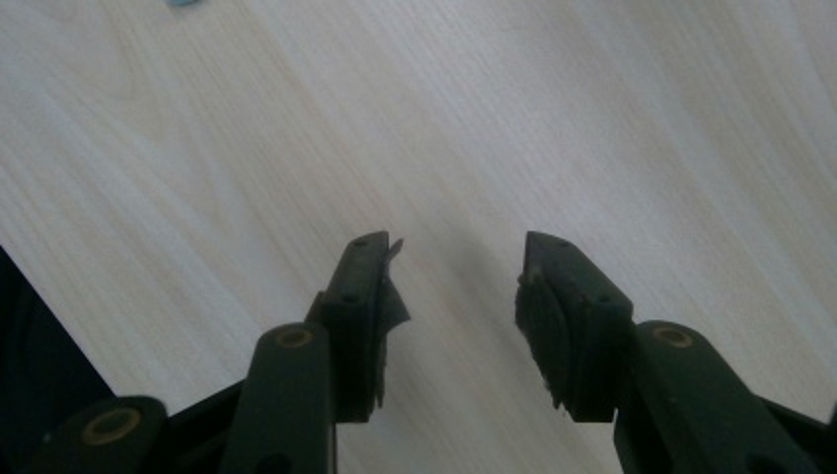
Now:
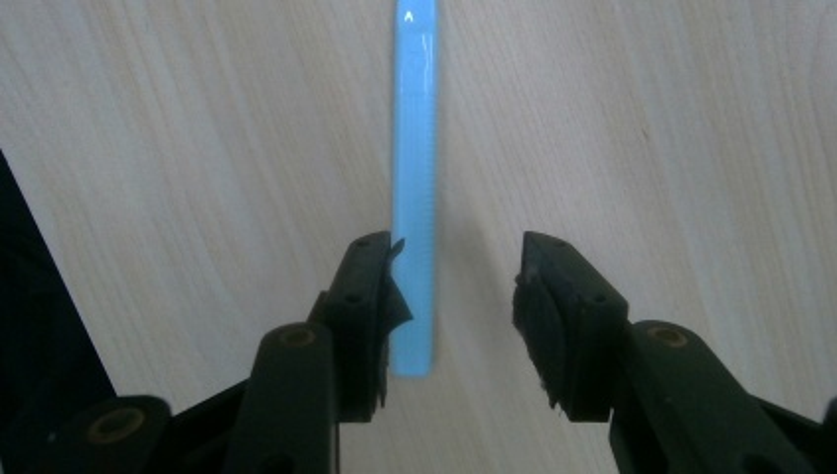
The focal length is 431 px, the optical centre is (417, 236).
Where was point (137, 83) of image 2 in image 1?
out of view
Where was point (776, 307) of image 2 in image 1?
out of view
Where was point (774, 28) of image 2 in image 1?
out of view
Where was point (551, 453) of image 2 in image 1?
[382, 67]
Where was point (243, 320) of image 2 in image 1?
[33, 21]
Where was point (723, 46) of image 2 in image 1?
out of view
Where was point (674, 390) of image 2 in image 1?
on the gripper
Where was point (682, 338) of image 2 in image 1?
on the gripper
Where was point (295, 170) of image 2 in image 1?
out of view
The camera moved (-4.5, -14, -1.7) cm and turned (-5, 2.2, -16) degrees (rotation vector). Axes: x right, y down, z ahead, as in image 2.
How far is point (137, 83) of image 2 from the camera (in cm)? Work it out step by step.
Same point in image 1: out of view, so can't triangulate
Estimated depth ≈ 13.0 cm
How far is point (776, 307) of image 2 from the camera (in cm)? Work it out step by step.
Same point in image 1: out of view, so can't triangulate
Estimated depth ≈ 13.5 cm
